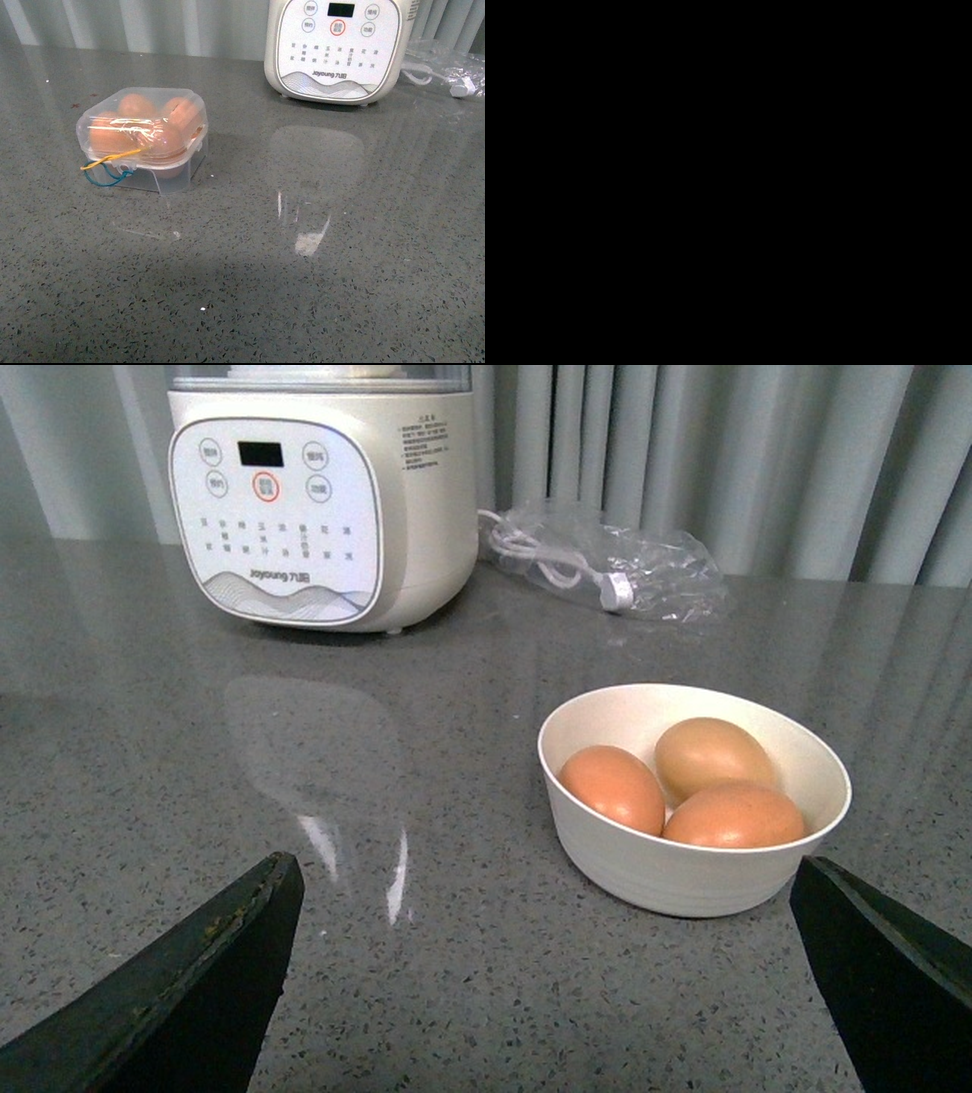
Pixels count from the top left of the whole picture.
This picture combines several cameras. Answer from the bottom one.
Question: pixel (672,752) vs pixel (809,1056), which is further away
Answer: pixel (672,752)

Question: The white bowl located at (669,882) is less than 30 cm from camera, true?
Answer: Yes.

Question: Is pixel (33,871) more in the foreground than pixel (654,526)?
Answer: Yes.

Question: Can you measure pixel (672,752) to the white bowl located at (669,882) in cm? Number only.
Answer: 7.5

